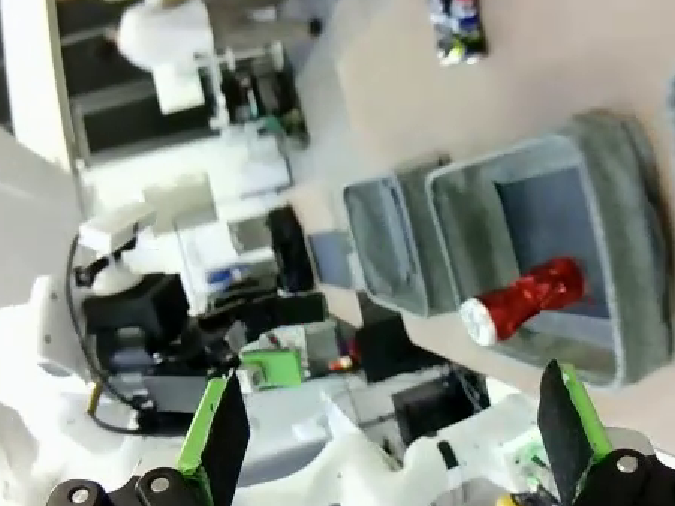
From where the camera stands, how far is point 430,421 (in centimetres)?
278.1

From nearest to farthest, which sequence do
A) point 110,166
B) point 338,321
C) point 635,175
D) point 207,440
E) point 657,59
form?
point 207,440
point 657,59
point 635,175
point 338,321
point 110,166

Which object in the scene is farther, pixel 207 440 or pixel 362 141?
pixel 362 141

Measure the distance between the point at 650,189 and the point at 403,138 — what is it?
523mm

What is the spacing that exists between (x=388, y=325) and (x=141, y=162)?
448.5 cm

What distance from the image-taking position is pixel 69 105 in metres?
5.48

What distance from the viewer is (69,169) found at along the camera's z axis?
540.5 cm

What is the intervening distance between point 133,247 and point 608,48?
41.5cm

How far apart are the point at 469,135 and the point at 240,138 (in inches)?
211.41

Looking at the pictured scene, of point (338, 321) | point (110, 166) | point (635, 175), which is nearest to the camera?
point (635, 175)

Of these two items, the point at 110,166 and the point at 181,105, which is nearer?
the point at 181,105

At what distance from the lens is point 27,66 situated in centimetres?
511.3

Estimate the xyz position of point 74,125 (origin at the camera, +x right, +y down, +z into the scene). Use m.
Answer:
(-2.924, -1.400, 5.496)

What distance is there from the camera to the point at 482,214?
662mm

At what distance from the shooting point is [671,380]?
0.43 meters

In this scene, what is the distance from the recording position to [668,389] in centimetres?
43.7

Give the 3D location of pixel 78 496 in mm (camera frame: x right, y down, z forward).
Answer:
(-52, 49, 94)

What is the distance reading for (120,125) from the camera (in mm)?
5625

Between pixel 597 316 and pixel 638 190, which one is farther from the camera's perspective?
pixel 597 316

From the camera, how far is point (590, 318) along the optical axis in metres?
0.53

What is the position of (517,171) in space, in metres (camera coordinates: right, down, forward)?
(0.199, -0.090, 0.583)

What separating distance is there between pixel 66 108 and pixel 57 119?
224mm

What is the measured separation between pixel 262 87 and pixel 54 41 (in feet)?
8.88
